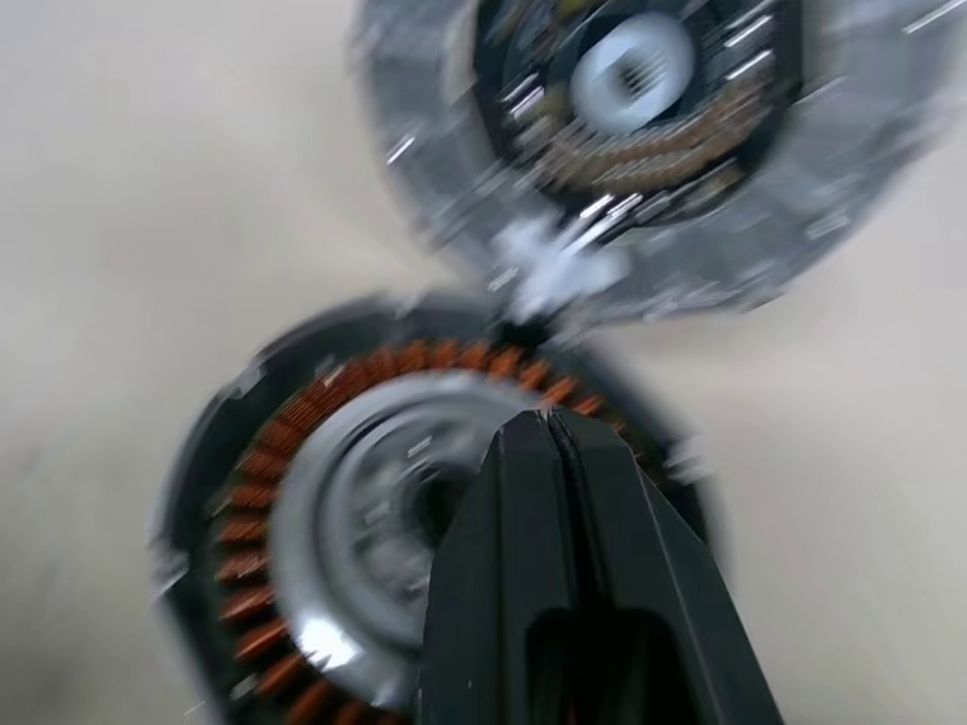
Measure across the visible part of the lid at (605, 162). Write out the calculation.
True size ≈ 8.8 cm
Endpoints: (387, 162), (904, 162)
Size in the image = 904 - 387 = 517 px
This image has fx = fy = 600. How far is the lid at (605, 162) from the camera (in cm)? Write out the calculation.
Depth = focal length · true size / size in the image = 600 · 8.8 / 517 = 10.2 cm
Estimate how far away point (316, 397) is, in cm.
11.5
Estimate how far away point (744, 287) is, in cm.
11.3
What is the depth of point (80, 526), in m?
0.116
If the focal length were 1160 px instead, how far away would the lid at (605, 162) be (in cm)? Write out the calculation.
Depth = focal length · true size / size in the image = 1160 · 8.8 / 517 = 19.7 cm
